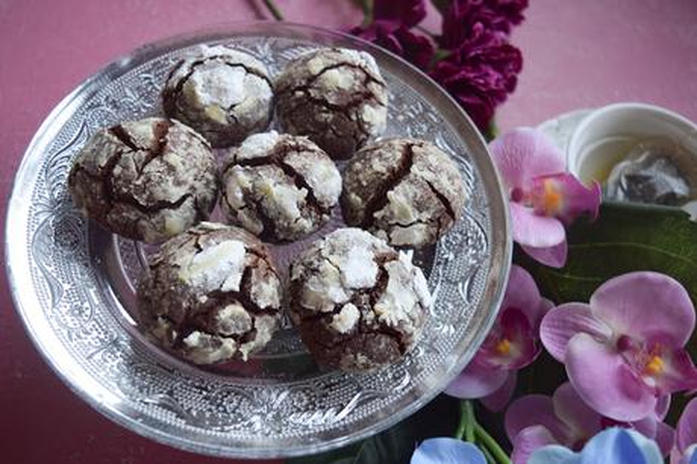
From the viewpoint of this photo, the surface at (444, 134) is 0.56 m away.
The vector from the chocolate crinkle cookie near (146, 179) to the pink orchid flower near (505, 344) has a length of 0.15 m.
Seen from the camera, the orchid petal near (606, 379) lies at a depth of 0.49 m.
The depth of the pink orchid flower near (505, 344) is 0.52 m.
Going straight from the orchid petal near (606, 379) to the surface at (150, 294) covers 0.17 m.
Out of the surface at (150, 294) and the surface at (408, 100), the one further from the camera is the surface at (408, 100).
